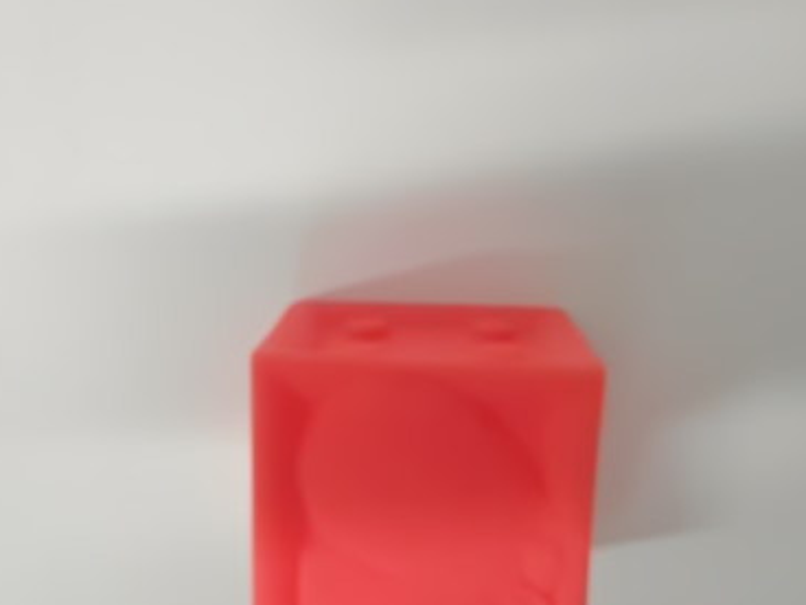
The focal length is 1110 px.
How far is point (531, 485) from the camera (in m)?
0.172
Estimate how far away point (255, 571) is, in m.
0.176
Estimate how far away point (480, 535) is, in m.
0.174
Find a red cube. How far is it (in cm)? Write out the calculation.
Position in the image: (428, 435)
Opposite edges: (256, 484), (593, 493)
Apparent span = √((593 − 256)² + (493 − 484)²) = 337 px
True span ≈ 5.2 cm
Distance from the camera = focal length × true span ÷ apparent span = 1110 × 5.2 ÷ 337 = 17.1 cm
